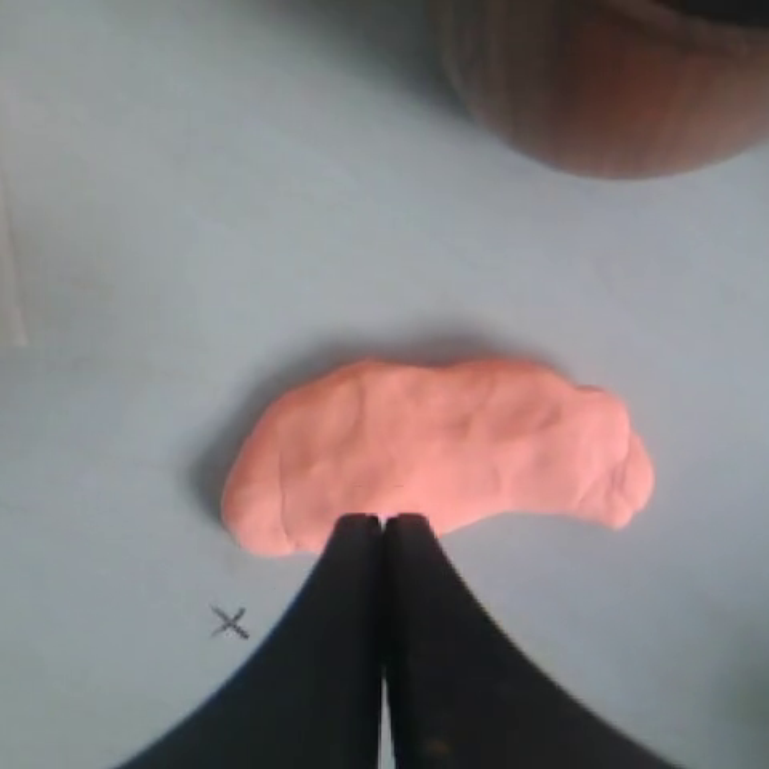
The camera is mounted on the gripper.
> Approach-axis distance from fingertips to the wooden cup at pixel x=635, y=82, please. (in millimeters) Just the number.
6
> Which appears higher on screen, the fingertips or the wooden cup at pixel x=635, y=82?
the wooden cup at pixel x=635, y=82
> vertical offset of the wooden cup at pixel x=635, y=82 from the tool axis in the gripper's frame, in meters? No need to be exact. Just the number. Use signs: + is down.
-0.07
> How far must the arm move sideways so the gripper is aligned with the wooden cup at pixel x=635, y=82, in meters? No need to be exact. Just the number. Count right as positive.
0.03
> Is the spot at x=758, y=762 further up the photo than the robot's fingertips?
no
